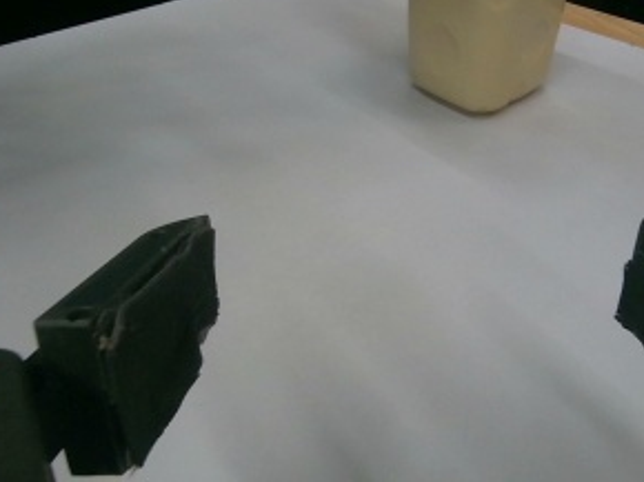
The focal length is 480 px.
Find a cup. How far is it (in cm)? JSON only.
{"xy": [487, 21], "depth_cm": 27.9}
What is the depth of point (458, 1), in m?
0.28
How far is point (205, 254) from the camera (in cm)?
8.6
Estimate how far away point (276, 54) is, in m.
0.41
